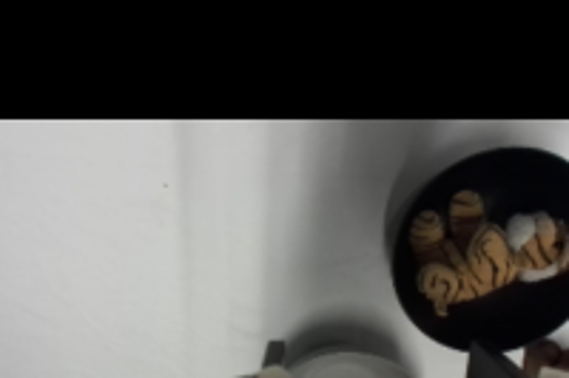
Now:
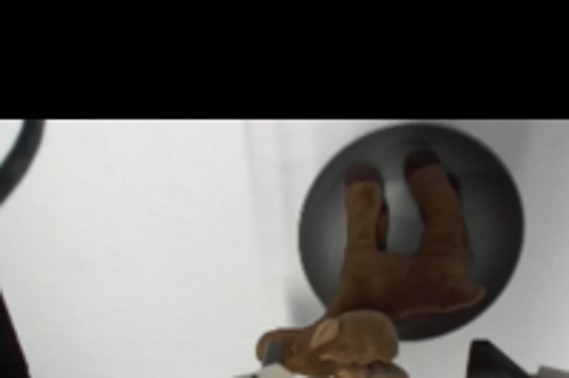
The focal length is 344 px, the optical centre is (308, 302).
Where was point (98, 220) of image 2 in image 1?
[42, 347]
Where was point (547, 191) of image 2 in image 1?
out of view
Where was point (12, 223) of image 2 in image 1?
out of view
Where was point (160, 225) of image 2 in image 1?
[115, 362]
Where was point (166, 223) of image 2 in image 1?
[122, 360]
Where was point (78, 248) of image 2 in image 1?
[11, 369]
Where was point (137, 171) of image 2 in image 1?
[98, 312]
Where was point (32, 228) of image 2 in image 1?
out of view
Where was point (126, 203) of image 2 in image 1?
[80, 337]
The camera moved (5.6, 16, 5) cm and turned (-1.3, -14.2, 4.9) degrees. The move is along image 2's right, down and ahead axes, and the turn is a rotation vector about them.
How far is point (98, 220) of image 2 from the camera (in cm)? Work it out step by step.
Same point in image 1: (42, 347)
Lens distortion: small
With the camera's turn undone = (42, 347) rotated by (1.3, 14.2, -4.9) degrees = (162, 350)
Shift in y = 350 − 220 = 130 px
Pixels from centre = 350 − 302 = 48 px
Depth = (focal length × move down − pixels from centre × move ahead) / shift = (344 × 16 − 48 × 5) / 130 = (5504 − 240) / 130 = 5264 / 130 = 40.5 cm
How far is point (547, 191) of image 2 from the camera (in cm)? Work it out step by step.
Same point in image 1: out of view, so can't triangulate
Depth by eye ≈ 28.9 cm
